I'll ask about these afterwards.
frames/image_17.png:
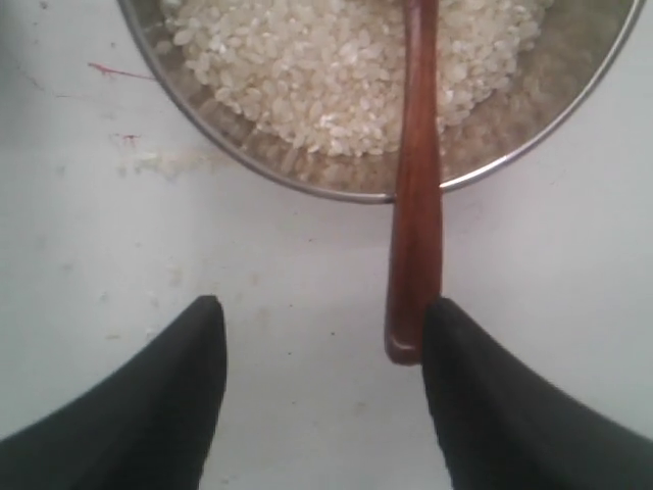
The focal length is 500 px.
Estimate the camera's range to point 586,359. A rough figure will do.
11 inches

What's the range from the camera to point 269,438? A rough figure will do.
10 inches

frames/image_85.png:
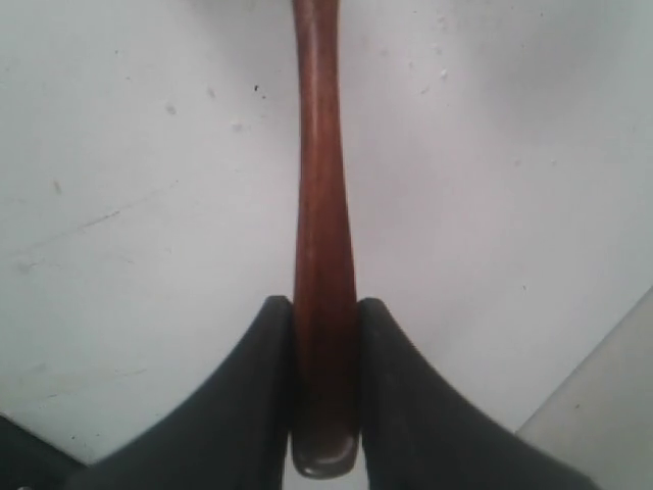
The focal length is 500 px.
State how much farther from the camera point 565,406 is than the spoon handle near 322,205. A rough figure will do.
14 inches

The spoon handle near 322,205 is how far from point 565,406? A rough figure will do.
18 inches

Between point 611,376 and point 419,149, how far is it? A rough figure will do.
13 inches

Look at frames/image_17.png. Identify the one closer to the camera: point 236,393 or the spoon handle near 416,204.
Point 236,393

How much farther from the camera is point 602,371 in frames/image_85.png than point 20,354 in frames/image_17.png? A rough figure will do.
10 inches

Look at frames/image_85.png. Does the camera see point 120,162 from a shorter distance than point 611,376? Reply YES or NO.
YES

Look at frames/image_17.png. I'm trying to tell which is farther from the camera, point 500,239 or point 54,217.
Point 500,239

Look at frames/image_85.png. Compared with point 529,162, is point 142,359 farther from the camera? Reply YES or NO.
NO

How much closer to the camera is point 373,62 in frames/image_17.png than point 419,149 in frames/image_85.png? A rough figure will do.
7 inches

